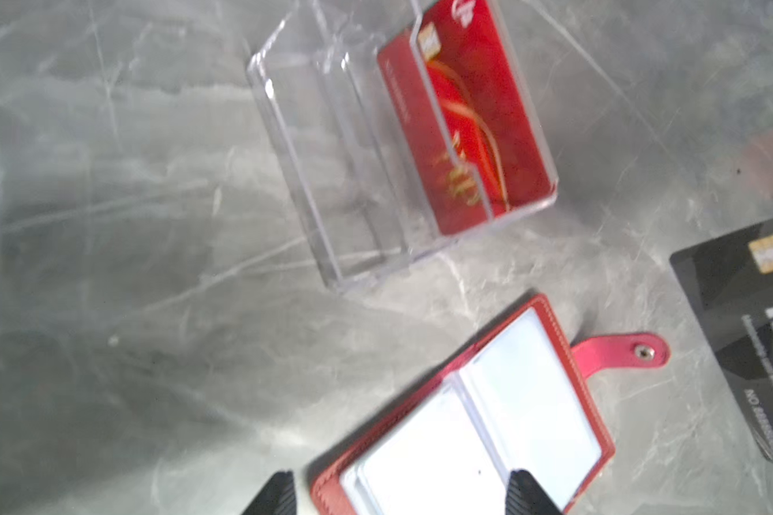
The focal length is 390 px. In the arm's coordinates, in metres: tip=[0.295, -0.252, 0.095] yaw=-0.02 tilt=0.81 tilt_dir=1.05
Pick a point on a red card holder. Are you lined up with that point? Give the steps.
Red card holder: pixel (597, 353)
Spot straight below the gripper: (317, 440)
Error right in the image ≈ 0.169 m
Error up in the image ≈ 0.035 m
Image right, in the arm's axes = (cos(yaw), sin(yaw)) = (cos(-0.02), sin(-0.02)) = (1.000, -0.020)
Image up, in the arm's axes = (-sin(yaw), cos(yaw)) = (0.020, 1.000)
Move = error right × image right + error up × image up = 0.169 × (1.000, -0.020) + 0.035 × (0.020, 1.000) = (0.170, 0.032) m
Goal = tip + move = (0.295, -0.252) + (0.170, 0.032) = (0.465, -0.220) m
Distance to move = √(0.170² + 0.032²) = 0.173 m
Lined up (within 0.02 m)? 0.173 ≥ 0.02, so no
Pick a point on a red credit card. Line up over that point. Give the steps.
Red credit card: pixel (459, 41)
Spot straight below the gripper: (317, 440)
Error right in the image ≈ 0.035 m
Error up in the image ≈ 0.149 m
Image right, in the arm's axes = (cos(yaw), sin(yaw)) = (cos(-0.02), sin(-0.02)) = (1.000, -0.020)
Image up, in the arm's axes = (-sin(yaw), cos(yaw)) = (0.020, 1.000)
Move = error right × image right + error up × image up = 0.035 × (1.000, -0.020) + 0.149 × (0.020, 1.000) = (0.038, 0.148) m
Goal = tip + move = (0.295, -0.252) + (0.038, 0.148) = (0.333, -0.104) m
Distance to move = √(0.038² + 0.148²) = 0.153 m
Lined up to begin with (within 0.02 m)? 0.153 ≥ 0.02, so no
